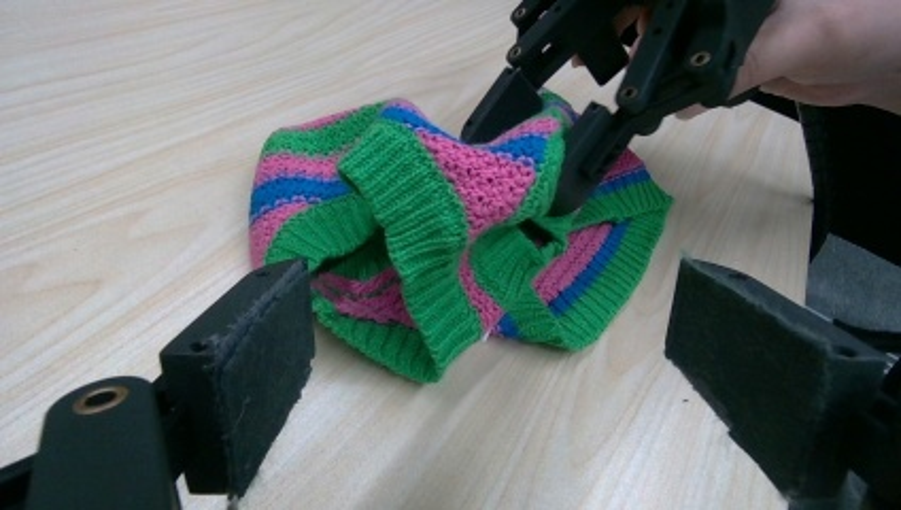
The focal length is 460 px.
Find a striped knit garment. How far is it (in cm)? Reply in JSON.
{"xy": [409, 209], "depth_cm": 13.3}
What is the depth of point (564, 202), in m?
0.166
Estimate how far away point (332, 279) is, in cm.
16.2
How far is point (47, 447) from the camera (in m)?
0.053
